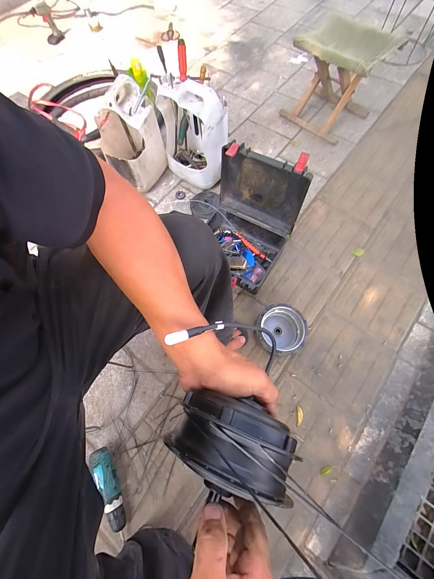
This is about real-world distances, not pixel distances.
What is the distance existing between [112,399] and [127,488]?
23.3cm

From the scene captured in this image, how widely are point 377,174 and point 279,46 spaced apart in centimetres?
95.0

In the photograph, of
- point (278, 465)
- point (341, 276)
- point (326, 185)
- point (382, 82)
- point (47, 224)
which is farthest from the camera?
point (382, 82)

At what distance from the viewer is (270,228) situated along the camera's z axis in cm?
86.9

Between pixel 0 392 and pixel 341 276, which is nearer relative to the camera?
pixel 0 392

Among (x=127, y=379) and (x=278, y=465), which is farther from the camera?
(x=127, y=379)

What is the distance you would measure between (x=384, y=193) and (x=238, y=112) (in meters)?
0.75

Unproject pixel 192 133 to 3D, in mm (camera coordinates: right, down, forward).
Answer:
(-98, -618, 1033)

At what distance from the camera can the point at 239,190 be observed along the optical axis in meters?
0.87

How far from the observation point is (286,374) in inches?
31.00

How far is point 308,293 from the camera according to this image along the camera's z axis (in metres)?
0.88

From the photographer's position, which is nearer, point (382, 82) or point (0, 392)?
point (0, 392)

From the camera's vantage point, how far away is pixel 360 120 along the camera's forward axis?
1.15 meters

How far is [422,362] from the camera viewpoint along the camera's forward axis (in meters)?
0.76

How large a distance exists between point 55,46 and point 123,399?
2.03 meters

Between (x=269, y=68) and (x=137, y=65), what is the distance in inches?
30.73

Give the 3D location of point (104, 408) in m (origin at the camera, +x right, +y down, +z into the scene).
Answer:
(-0.336, 0.356, 0.781)

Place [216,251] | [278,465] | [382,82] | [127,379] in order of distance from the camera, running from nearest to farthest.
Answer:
[278,465] → [216,251] → [127,379] → [382,82]

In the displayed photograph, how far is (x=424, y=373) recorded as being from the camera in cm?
74.1

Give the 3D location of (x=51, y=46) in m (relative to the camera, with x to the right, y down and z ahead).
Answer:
(-0.982, -1.435, 1.544)

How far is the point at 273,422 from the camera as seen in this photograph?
0.905 ft

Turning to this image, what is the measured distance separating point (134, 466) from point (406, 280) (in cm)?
102.0

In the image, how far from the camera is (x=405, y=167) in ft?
3.42
